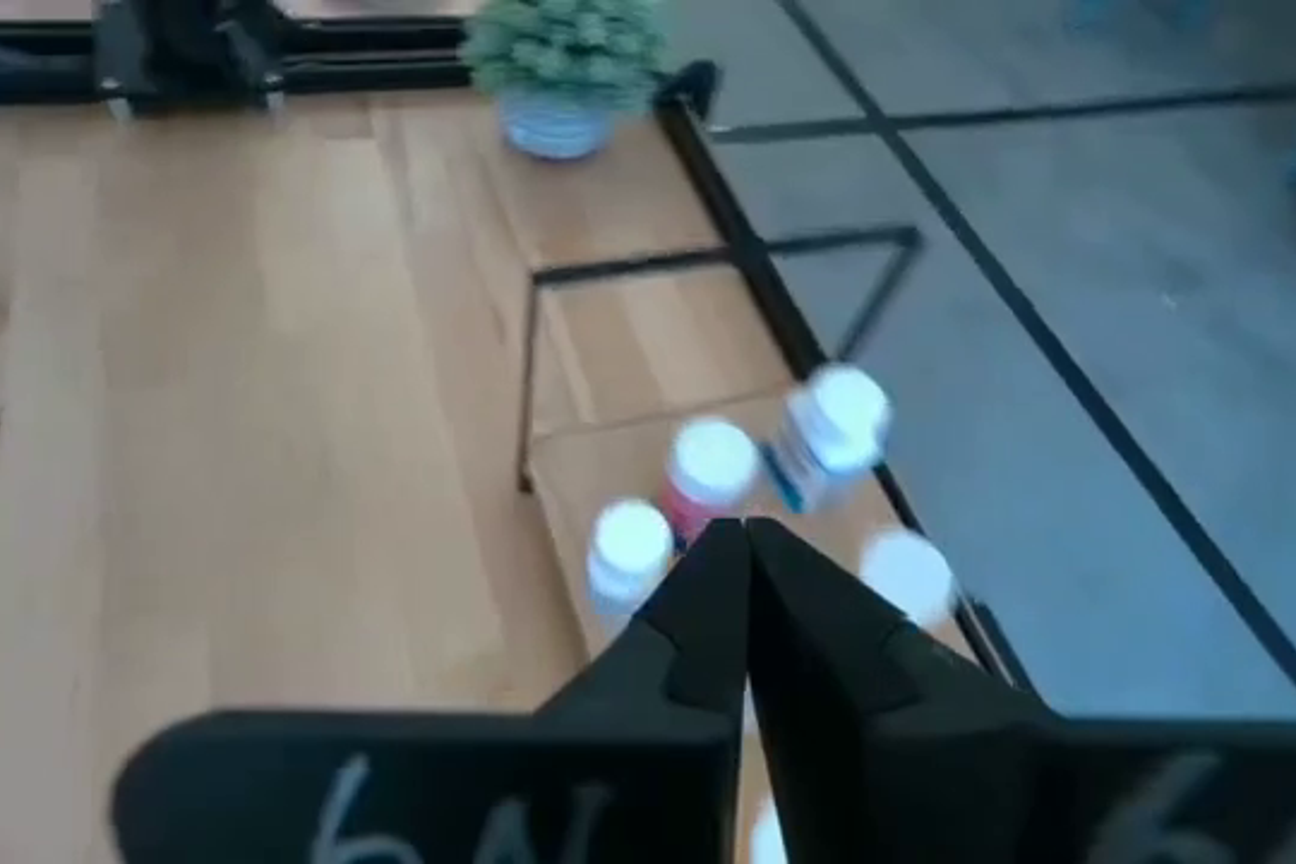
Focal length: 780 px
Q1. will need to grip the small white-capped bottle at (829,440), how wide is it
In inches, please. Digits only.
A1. 2.2

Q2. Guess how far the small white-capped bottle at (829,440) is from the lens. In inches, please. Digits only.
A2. 14.9

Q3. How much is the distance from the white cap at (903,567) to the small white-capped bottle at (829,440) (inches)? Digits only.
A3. 4.0

